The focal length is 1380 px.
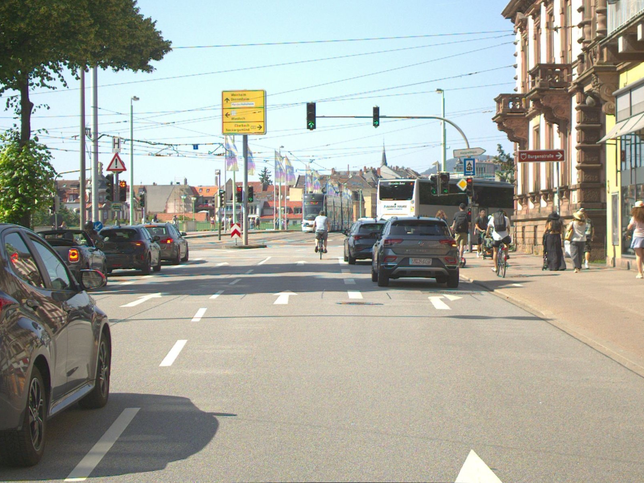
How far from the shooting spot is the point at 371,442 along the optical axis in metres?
9.26

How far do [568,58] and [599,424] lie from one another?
39108 millimetres

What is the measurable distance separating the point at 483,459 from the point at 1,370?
10.3ft

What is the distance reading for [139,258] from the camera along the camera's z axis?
38893mm

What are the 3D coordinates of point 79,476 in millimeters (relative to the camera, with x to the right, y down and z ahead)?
(-1424, 1371, 8129)

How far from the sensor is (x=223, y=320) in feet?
63.8

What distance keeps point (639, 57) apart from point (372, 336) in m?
17.4

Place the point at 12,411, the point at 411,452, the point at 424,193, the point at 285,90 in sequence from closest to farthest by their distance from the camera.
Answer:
the point at 12,411 < the point at 411,452 < the point at 424,193 < the point at 285,90

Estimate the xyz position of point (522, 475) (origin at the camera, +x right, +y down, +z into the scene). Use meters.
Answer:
(1.20, 1.39, 8.22)

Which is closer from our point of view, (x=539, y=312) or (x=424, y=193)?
(x=539, y=312)

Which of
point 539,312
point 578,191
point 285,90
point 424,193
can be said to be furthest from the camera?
point 285,90

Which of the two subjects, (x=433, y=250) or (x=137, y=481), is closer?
(x=137, y=481)

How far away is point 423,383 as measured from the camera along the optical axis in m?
12.4

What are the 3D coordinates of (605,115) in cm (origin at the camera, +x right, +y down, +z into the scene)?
(888, -392, 4301)

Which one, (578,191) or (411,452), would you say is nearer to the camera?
(411,452)

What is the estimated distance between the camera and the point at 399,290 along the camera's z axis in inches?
1083

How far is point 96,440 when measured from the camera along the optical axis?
941 cm

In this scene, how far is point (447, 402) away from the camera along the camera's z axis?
1128 centimetres

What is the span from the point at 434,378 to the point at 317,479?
5006mm

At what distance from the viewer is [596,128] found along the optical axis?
43051mm

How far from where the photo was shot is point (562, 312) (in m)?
21.7

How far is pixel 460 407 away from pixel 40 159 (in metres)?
30.1

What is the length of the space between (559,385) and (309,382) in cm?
228
